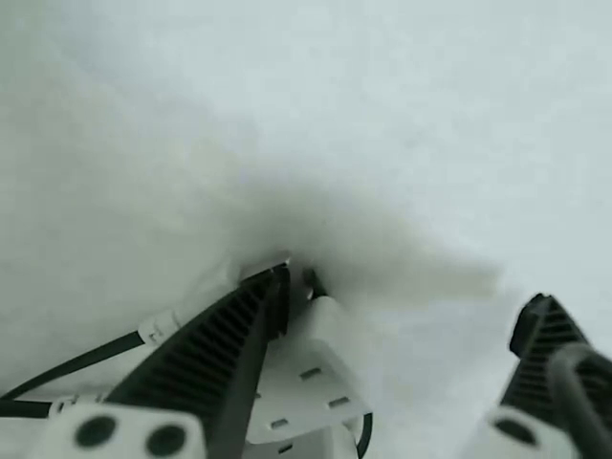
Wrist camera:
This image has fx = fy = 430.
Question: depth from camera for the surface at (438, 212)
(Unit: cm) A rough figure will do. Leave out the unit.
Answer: 14

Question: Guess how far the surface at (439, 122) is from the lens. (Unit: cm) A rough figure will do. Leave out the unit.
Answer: 12

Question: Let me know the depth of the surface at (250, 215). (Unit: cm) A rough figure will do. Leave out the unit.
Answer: 14

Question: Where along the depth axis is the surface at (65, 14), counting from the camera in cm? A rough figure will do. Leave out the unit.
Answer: 11

